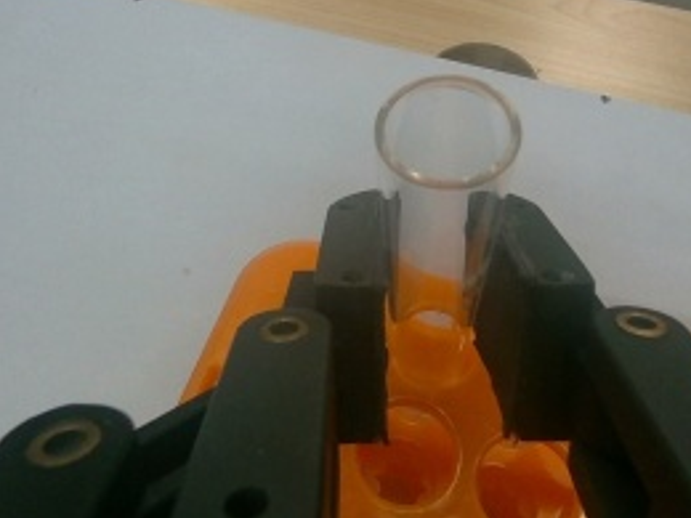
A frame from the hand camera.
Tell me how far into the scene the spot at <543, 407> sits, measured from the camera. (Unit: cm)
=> From the lens, the spot at <543, 407> is about 8.0 centimeters away.
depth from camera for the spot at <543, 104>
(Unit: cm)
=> Seen from the camera, the spot at <543, 104> lies at a depth of 21.6 centimeters.
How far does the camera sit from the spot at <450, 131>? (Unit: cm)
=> Seen from the camera, the spot at <450, 131> lies at a depth of 8.0 centimeters.
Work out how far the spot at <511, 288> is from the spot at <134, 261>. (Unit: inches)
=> As the crow flies, the spot at <511, 288> to the spot at <134, 261> is 5.4 inches.
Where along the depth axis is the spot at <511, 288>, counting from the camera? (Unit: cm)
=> The z-distance from the camera to the spot at <511, 288> is 7.9 centimeters.
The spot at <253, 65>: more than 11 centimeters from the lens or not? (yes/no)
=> Yes
